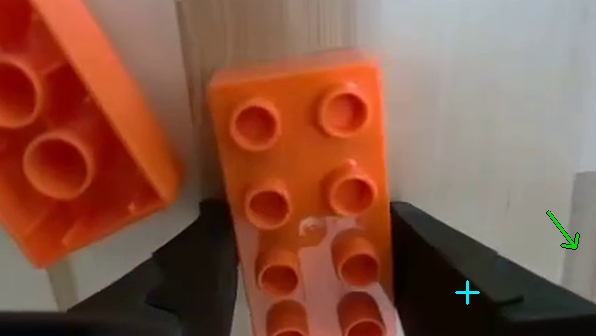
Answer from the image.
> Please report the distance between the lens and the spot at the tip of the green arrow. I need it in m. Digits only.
0.117
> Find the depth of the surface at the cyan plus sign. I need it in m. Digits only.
0.070
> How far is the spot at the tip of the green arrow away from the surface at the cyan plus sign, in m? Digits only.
0.064
